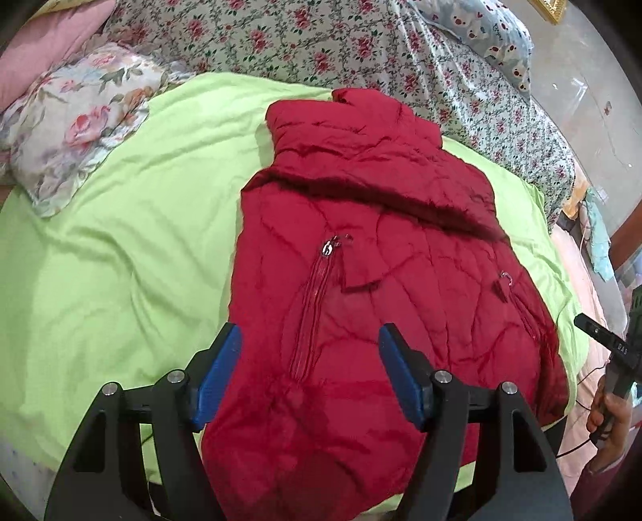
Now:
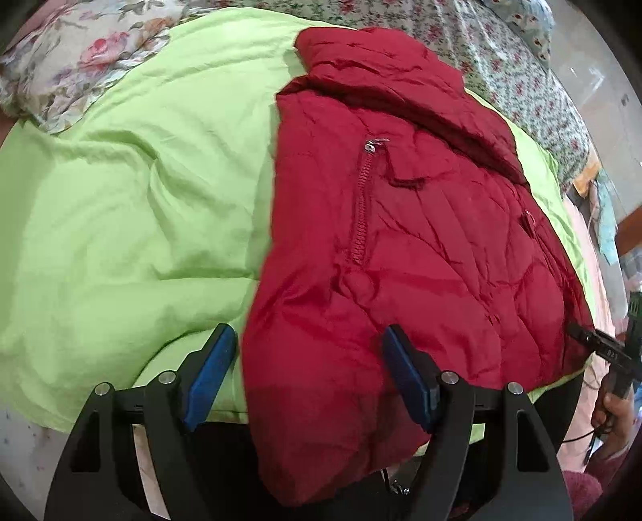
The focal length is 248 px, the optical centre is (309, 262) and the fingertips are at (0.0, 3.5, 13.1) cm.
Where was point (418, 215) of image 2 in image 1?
[369, 317]
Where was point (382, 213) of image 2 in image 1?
[330, 323]
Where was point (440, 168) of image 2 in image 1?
[402, 255]
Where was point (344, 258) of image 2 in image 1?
[286, 379]
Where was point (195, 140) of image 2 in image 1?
[166, 245]
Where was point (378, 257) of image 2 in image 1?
[319, 372]
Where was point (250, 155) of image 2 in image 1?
[216, 262]
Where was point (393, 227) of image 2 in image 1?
[340, 336]
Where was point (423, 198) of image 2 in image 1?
[377, 298]
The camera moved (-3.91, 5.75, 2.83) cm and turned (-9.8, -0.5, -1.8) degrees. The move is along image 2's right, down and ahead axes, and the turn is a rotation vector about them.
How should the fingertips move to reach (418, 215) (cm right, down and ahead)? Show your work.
Match in image 1: (369, 317)
Lens distortion: too large to triangulate
Depth by eye ≈ 20.3 cm
Right of the camera ≈ 9.6 cm
Down from the camera ≈ -4.2 cm
Offset = (right, down, depth) - fingertips = (9.6, -4.2, 20.3) - (0.0, 3.5, 13.1) = (9.6, -7.7, 7.2) cm
Would closing now pinch that exact spot? no
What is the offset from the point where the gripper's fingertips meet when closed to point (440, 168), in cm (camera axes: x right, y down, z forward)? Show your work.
Match in image 1: (402, 255)
Lens distortion: too large to triangulate
Depth by eye ≈ 25.0 cm
Right of the camera ≈ 15.5 cm
Down from the camera ≈ -11.2 cm
Offset = (right, down, depth) - fingertips = (15.5, -11.2, 25.0) - (0.0, 3.5, 13.1) = (15.5, -14.7, 11.9) cm
Would closing now pinch that exact spot? no
